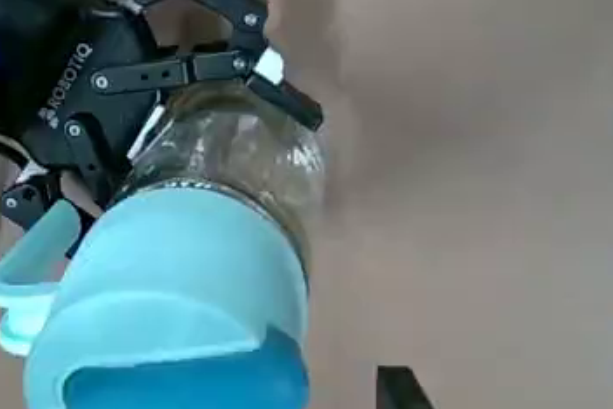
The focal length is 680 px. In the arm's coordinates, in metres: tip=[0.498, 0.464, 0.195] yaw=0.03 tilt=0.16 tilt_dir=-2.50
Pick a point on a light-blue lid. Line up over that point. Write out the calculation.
Light-blue lid: pixel (168, 354)
Where the gripper would land: (182, 374)
Offset right in the picture ≈ 0.000 m
Offset up in the picture ≈ 0.012 m
Picture right, in the arm's axes = (cos(yaw), sin(yaw)) = (cos(0.03), sin(0.03)) = (1.000, 0.030)
Picture up, in the arm's axes = (-sin(yaw), cos(yaw)) = (-0.030, 1.000)
Move = offset right × picture right + offset up × picture up = 0.000 × (1.000, 0.030) + 0.012 × (-0.030, 1.000) = (0.000, 0.012) m
Target = tip + move = (0.498, 0.464) + (0.000, 0.012) = (0.498, 0.476) m
Distance to move = √(0.000² + 0.012²) = 0.012 m
Lined up before the move (within 0.02 m)? 0.012 < 0.02, so yes
